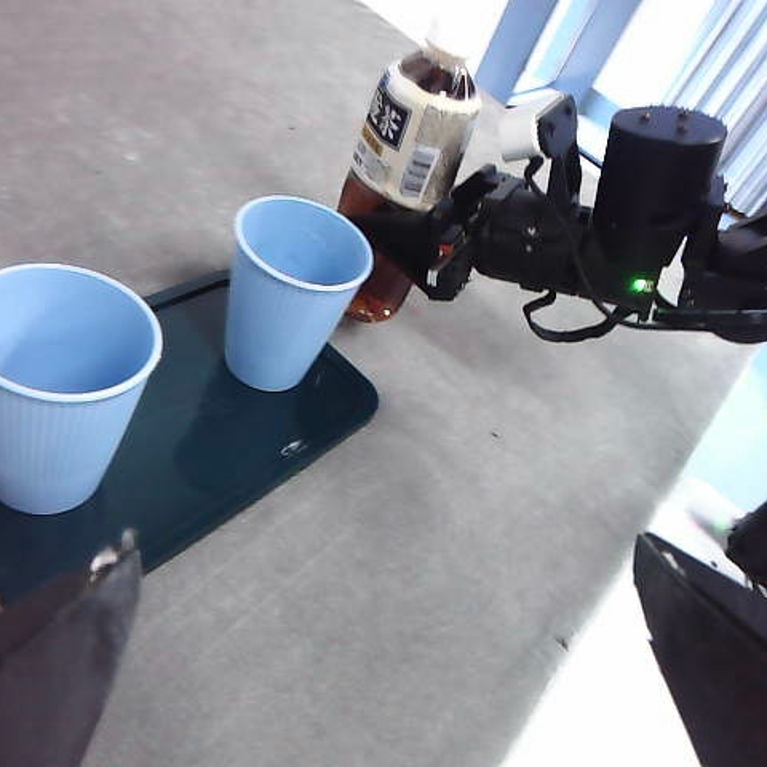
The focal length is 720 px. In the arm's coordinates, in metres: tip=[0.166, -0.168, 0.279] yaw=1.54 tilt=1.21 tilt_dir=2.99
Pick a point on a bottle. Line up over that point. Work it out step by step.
Bottle: at (425, 104)
Going straight down, the gripper lands: below the picture
Offset right in the picture ≈ 0.040 m
Offset up in the picture ≈ 0.356 m
Picture right, in the arm's axes = (cos(yaw), sin(yaw)) = (cos(1.54), sin(1.54)) = (0.031, 1.000)
Picture up, in the arm's axes = (-sin(yaw), cos(yaw)) = (-1.000, 0.031)
Move = offset right * picture right + offset up * picture up = 0.040 * (0.031, 1.000) + 0.356 * (-1.000, 0.031) = (-0.355, 0.051) m
Goal = tip + move = (0.166, -0.168) + (-0.355, 0.051) = (-0.189, -0.117) m
Distance to move = sqrt((-0.355)^2 + 0.051^2) = 0.359 m
Lined up already (within 0.02 m)? 0.359 >= 0.02, so no
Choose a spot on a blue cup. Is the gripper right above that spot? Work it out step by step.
Blue cup: at (301, 264)
Going straight down, the gripper lands: below the picture
Offset right in the picture ≈ -0.006 m
Offset up in the picture ≈ 0.341 m
Picture right, in the arm's axes = (cos(yaw), sin(yaw)) = (cos(1.54), sin(1.54)) = (0.031, 1.000)
Picture up, in the arm's axes = (-sin(yaw), cos(yaw)) = (-1.000, 0.031)
Move = offset right * picture right + offset up * picture up = -0.006 * (0.031, 1.000) + 0.341 * (-1.000, 0.031) = (-0.341, 0.005) m
Goal = tip + move = (0.166, -0.168) + (-0.341, 0.005) = (-0.175, -0.163) m
Distance to move = sqrt((-0.341)^2 + 0.005^2) = 0.341 m
Lined up (within 0.02 m)? 0.341 >= 0.02, so no
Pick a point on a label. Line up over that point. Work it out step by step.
Label: at (414, 136)
Going straight down, the gripper lands: below the picture
Offset right in the picture ≈ 0.040 m
Offset up in the picture ≈ 0.356 m
Picture right, in the arm's axes = (cos(yaw), sin(yaw)) = (cos(1.54), sin(1.54)) = (0.031, 1.000)
Picture up, in the arm's axes = (-sin(yaw), cos(yaw)) = (-1.000, 0.031)
Move = offset right * picture right + offset up * picture up = 0.040 * (0.031, 1.000) + 0.356 * (-1.000, 0.031) = (-0.355, 0.051) m
Goal = tip + move = (0.166, -0.168) + (-0.355, 0.051) = (-0.189, -0.117) m
Distance to move = sqrt((-0.355)^2 + 0.051^2) = 0.359 m
Lined up already (within 0.02 m)? 0.359 >= 0.02, so no
